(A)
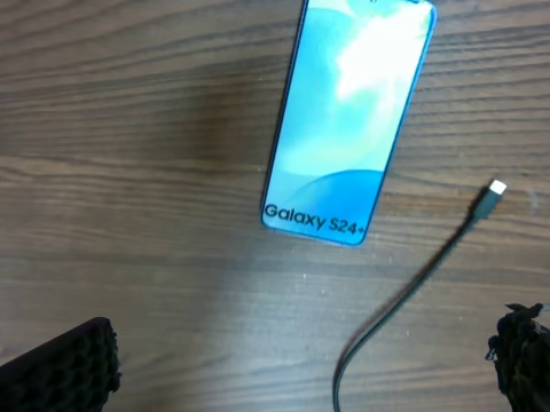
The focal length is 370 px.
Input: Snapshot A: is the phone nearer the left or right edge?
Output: right
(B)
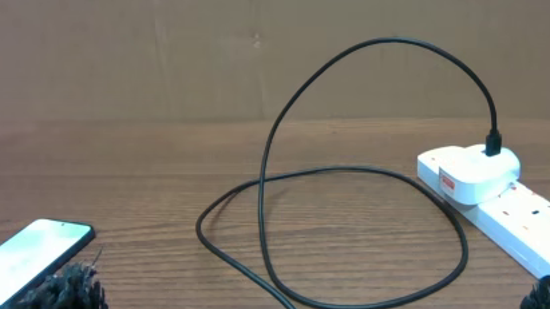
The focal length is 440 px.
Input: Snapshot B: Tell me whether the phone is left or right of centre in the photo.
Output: left
